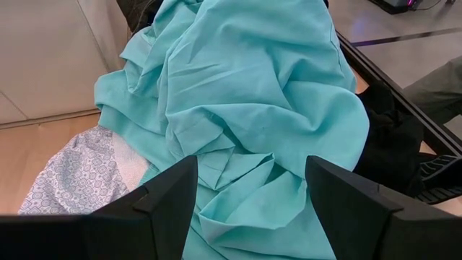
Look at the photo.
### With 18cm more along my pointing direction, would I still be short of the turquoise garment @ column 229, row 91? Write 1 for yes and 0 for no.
0

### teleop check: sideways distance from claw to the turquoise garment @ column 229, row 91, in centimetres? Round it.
Best guess: 1cm to the left.

